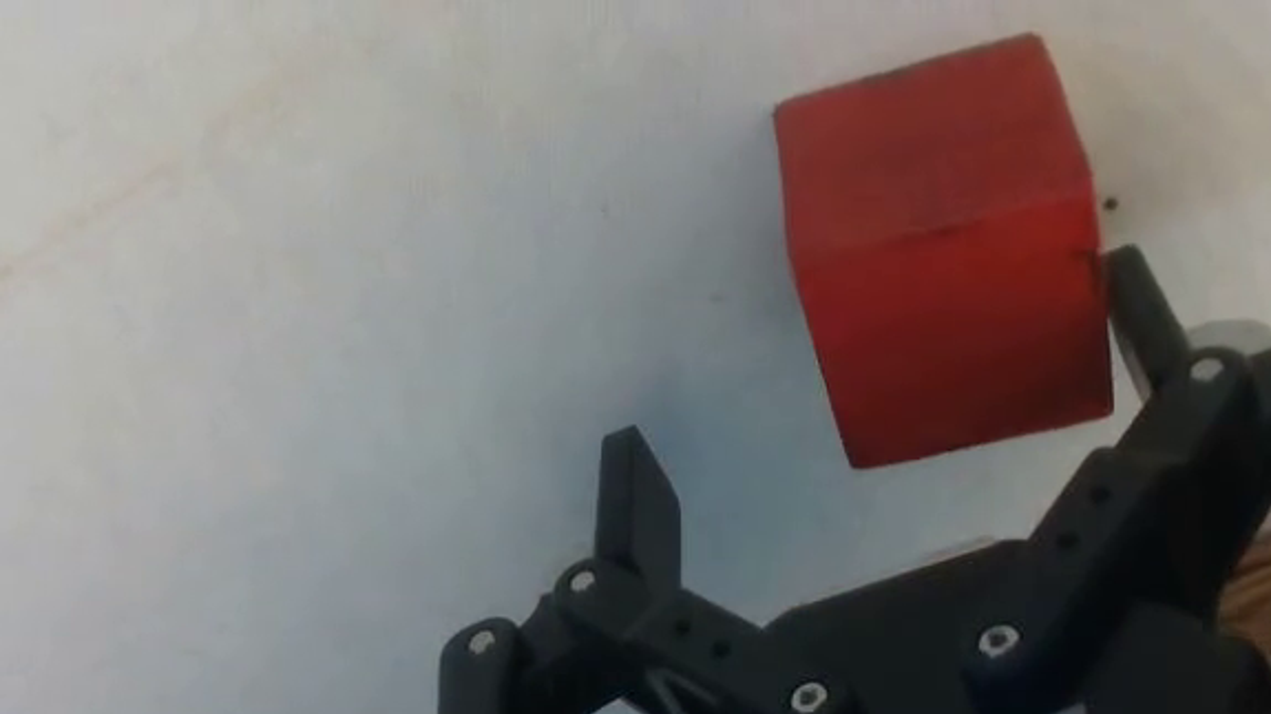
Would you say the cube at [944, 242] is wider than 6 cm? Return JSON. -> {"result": false}
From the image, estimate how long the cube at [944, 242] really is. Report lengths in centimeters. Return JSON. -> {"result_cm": 6.7}
